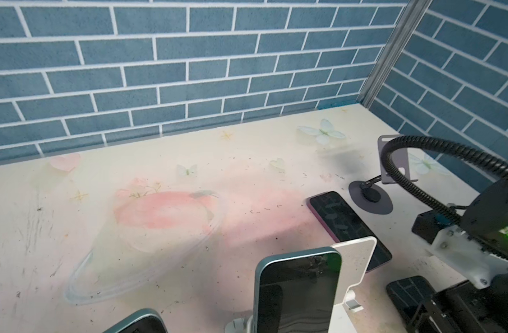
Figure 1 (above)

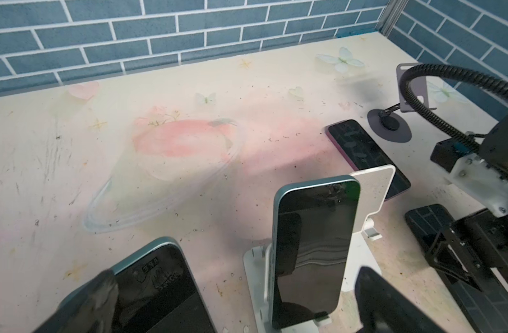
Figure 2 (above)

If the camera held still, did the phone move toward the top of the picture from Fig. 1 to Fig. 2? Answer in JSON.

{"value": "yes"}

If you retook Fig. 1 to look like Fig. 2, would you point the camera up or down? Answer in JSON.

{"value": "down"}

